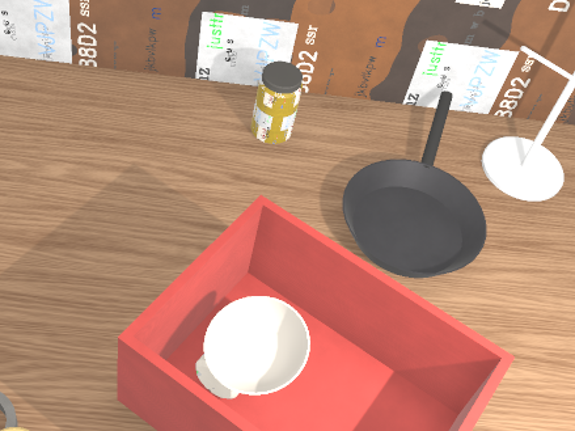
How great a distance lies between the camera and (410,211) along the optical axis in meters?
1.40

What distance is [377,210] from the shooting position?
4.564ft

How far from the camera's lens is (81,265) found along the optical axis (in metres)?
1.23

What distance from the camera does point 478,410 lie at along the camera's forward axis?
3.265 feet

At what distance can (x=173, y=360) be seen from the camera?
1.15 metres

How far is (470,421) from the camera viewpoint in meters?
0.98

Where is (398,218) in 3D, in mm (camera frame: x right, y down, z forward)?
(187, 5, 1388)

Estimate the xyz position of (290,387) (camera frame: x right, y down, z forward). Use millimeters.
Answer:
(3, 243, 1158)

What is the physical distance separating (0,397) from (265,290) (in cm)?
41.5

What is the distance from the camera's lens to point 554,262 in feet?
4.55

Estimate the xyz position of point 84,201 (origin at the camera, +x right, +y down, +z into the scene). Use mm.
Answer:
(-327, -23, 1306)

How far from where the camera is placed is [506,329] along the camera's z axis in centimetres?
128.7

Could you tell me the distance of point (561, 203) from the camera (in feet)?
4.85
